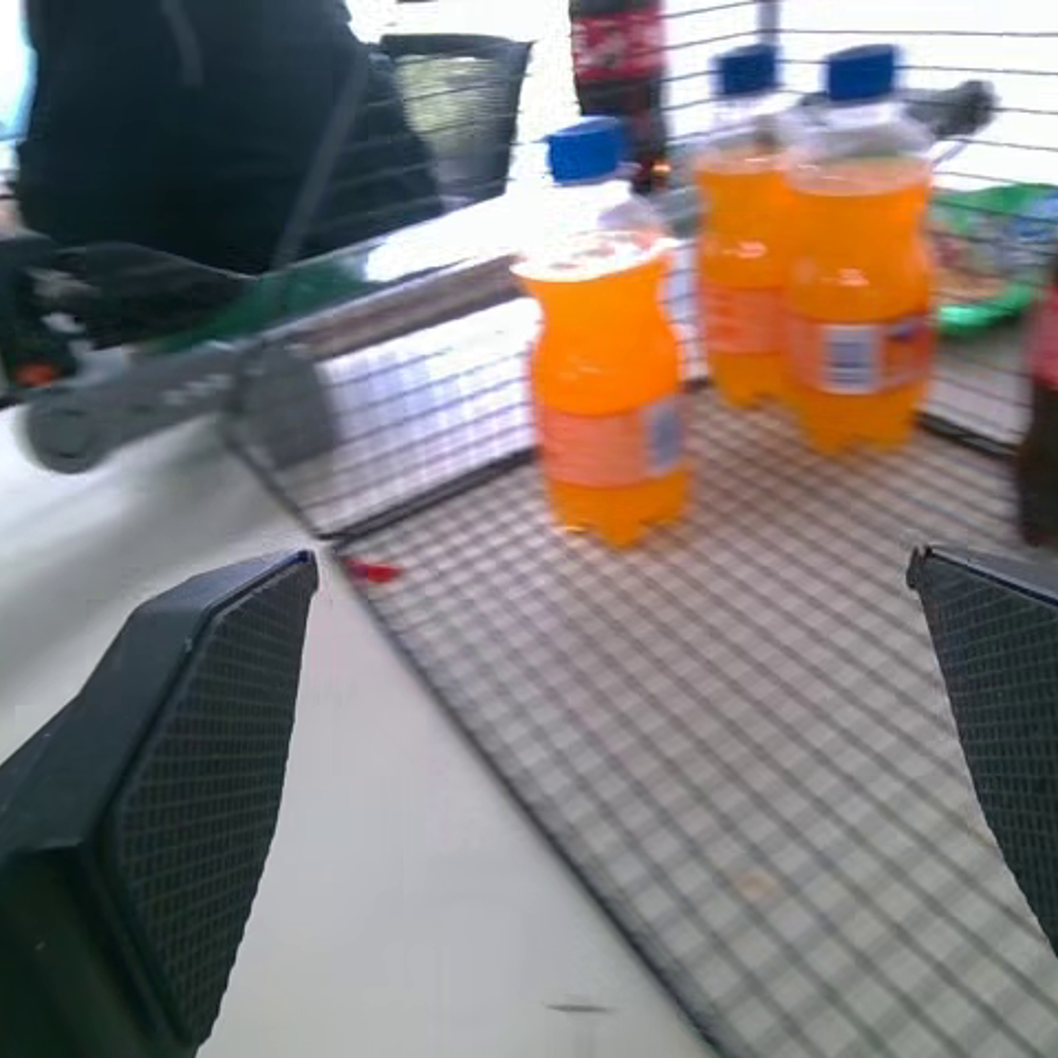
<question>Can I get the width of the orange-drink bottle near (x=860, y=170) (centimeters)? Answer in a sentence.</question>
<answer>Side to side, the width of the orange-drink bottle near (x=860, y=170) is about 5.3cm.</answer>
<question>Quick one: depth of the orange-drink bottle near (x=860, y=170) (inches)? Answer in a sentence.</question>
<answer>From the lens, the orange-drink bottle near (x=860, y=170) is about 13.2in away.</answer>
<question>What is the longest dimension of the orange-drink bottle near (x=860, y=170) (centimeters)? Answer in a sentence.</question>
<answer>Physically, the orange-drink bottle near (x=860, y=170) is about 15.5cm in length.</answer>
